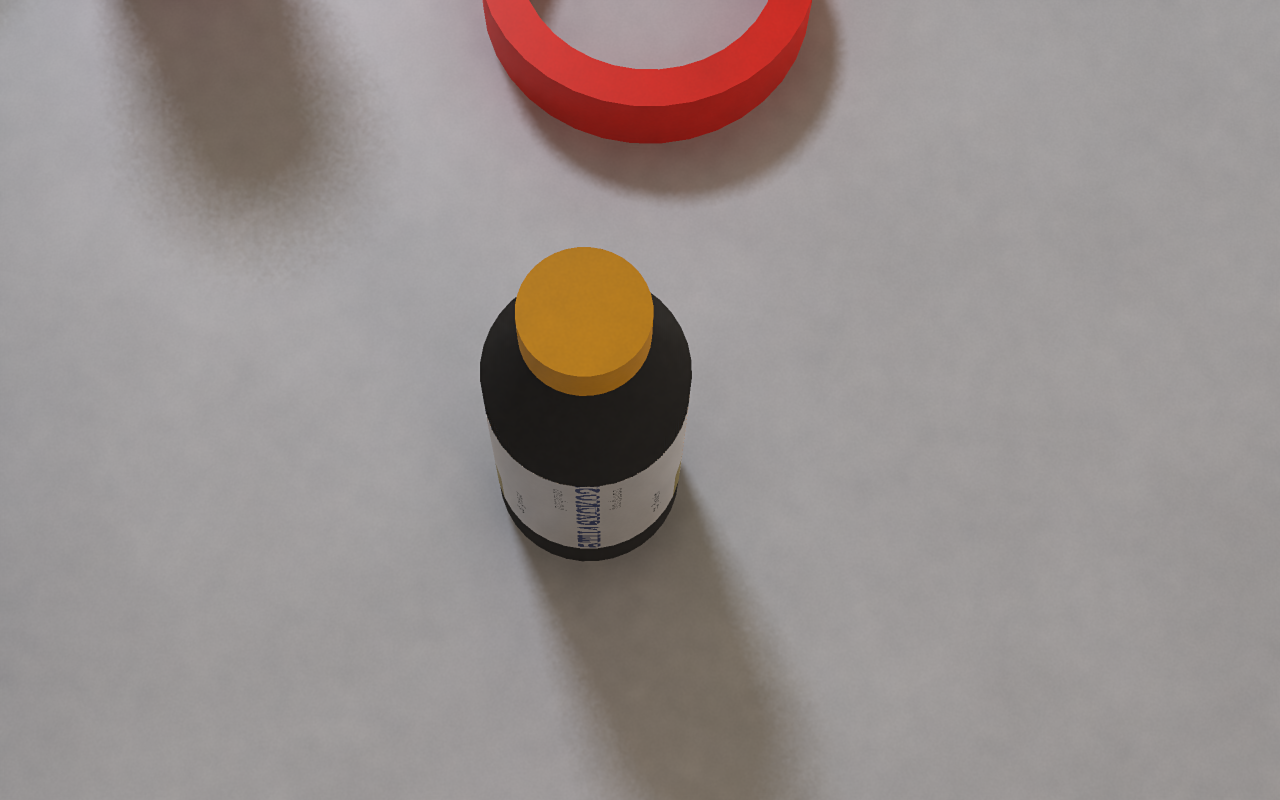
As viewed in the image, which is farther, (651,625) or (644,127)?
(644,127)

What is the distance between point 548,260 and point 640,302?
2.2 centimetres

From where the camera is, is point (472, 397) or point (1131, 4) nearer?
point (472, 397)

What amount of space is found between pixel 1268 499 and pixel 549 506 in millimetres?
206

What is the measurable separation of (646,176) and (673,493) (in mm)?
103

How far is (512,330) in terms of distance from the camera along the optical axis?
0.433 metres

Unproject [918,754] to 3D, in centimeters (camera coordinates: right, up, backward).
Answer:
(7.4, -9.5, -50.9)

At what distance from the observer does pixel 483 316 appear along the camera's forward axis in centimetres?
54.6

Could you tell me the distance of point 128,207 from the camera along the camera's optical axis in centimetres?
55.5

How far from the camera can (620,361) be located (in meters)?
0.408

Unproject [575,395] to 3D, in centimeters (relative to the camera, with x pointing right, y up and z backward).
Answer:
(-1.4, 0.1, -42.2)

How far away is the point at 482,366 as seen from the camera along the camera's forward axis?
1.466 ft

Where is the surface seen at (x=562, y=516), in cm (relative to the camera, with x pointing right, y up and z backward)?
(-2.0, -2.9, -48.1)

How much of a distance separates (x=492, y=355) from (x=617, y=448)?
0.120ft

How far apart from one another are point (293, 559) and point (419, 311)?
8.0 centimetres

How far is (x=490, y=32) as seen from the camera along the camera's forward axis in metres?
0.568

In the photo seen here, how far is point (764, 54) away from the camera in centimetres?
54.7

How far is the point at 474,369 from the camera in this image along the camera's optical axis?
0.541 m

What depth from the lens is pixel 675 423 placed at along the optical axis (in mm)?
444

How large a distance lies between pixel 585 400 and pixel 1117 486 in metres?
0.184
